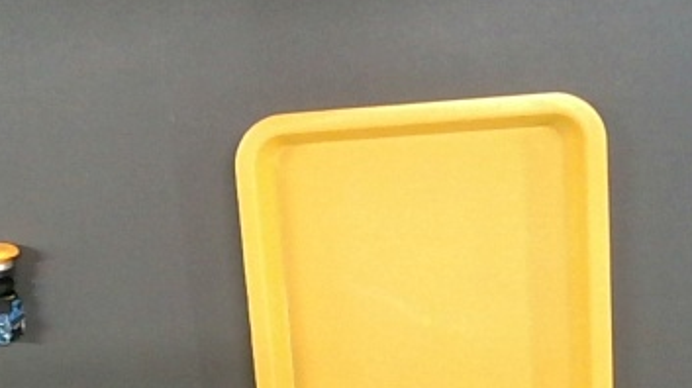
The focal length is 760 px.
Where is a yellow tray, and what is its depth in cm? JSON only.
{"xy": [426, 238], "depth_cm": 57.9}
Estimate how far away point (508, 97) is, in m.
0.56
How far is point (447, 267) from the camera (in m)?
0.58
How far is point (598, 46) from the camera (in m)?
0.55
